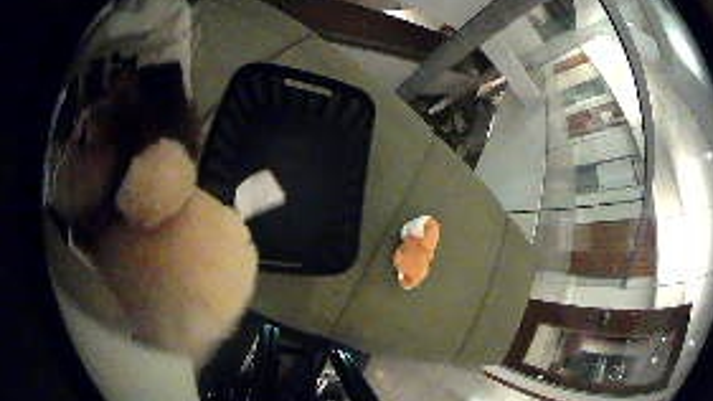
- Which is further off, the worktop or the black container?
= worktop
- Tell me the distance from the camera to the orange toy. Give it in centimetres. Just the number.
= 48.3
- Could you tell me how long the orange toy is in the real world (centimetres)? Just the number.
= 21.5
